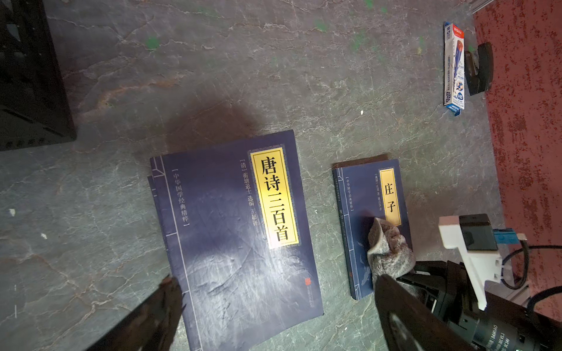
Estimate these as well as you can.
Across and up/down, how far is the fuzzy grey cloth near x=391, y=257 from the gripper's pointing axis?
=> 15.4 cm right, 13.0 cm down
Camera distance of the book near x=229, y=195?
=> 18.5 cm
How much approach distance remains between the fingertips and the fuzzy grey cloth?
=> 13.0 cm
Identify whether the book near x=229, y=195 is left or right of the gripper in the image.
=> left
